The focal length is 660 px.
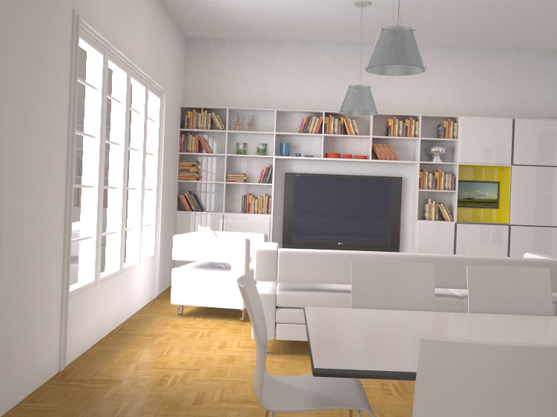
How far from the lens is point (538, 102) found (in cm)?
940

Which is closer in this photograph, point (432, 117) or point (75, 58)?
point (75, 58)

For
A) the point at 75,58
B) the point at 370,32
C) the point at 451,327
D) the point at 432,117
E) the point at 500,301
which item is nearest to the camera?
the point at 451,327

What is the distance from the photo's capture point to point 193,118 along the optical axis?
30.1ft

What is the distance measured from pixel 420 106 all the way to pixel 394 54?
4910mm

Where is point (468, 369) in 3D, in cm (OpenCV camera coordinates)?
(50, 43, 174)

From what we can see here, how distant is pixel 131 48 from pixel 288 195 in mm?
3673

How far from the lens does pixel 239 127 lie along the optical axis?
30.7 feet

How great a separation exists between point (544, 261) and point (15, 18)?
421 cm

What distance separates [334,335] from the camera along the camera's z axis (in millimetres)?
2701

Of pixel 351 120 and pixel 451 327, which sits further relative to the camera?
pixel 351 120

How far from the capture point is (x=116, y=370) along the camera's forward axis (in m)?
4.68

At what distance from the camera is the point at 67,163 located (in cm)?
457

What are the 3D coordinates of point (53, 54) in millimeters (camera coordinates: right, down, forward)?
(-1449, -995, 4227)

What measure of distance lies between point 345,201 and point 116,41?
451 centimetres

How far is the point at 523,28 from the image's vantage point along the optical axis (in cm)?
819

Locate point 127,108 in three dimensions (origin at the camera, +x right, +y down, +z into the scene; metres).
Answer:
(-1.43, -0.95, 6.20)

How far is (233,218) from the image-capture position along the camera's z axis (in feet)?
29.9

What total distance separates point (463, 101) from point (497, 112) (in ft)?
1.64

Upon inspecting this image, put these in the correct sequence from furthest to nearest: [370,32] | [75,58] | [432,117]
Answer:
1. [432,117]
2. [370,32]
3. [75,58]

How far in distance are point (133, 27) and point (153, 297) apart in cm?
321

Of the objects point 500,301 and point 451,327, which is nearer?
point 451,327

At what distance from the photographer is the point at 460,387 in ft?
5.80
